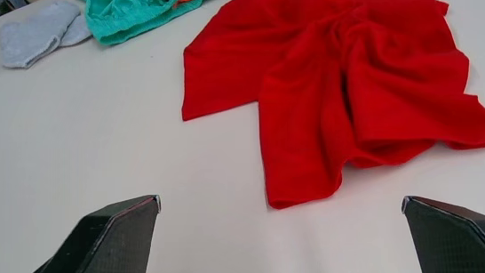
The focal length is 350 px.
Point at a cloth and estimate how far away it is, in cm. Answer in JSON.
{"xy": [355, 71], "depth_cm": 28.1}
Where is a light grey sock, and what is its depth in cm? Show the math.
Location: (26, 42)
Edges: (2, 52), (72, 21)
Size in pixels = √((72 - 2)² + (52 - 21)²) = 77 px
True size ≈ 10.5 cm
Depth = focal length × true size / size in pixels = 350 × 10.5 / 77 = 47.7 cm
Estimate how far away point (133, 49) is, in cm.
44.4
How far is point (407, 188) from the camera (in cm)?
23.9
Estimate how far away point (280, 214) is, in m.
0.25
